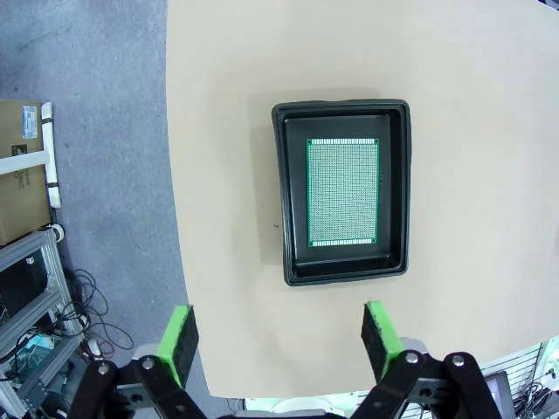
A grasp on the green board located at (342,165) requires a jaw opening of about 3.1 inches.
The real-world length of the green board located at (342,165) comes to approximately 4.7 inches.
